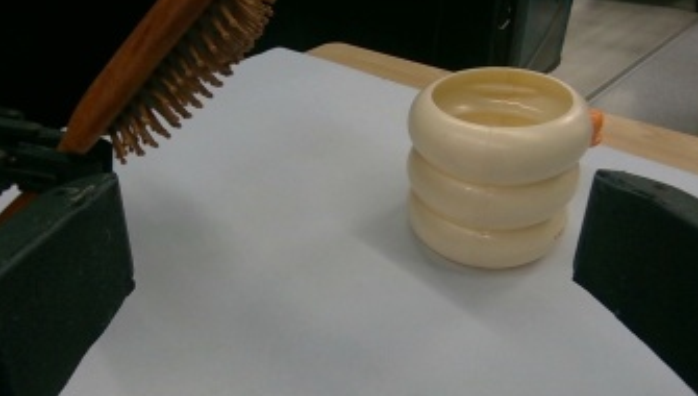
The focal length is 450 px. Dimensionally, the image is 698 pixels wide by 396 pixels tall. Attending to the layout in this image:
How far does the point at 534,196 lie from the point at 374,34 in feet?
4.27

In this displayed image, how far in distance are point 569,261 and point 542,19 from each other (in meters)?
1.76

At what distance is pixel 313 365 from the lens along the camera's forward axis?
9.67 inches

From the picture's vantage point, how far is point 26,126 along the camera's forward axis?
0.24 m

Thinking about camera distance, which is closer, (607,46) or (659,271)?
(659,271)

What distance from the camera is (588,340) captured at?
25.2 cm

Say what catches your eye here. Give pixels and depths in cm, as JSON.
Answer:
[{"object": "cup", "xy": [492, 165], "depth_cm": 24.4}, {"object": "bristles", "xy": [192, 71], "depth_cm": 19.7}]

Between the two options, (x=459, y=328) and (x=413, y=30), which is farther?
(x=413, y=30)

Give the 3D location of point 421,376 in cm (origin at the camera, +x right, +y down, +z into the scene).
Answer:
(3.8, 9.3, 23.9)

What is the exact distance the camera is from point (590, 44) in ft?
8.15

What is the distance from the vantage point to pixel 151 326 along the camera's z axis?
27.0cm

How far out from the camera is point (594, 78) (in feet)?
7.07

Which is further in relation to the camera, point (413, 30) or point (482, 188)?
point (413, 30)

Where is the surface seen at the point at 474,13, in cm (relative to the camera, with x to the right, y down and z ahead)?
(40.5, -60.3, 149.9)

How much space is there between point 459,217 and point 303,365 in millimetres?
125

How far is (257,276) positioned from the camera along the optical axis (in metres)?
0.30

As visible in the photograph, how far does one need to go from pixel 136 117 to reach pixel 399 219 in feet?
0.65

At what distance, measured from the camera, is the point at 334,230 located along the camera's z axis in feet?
1.09
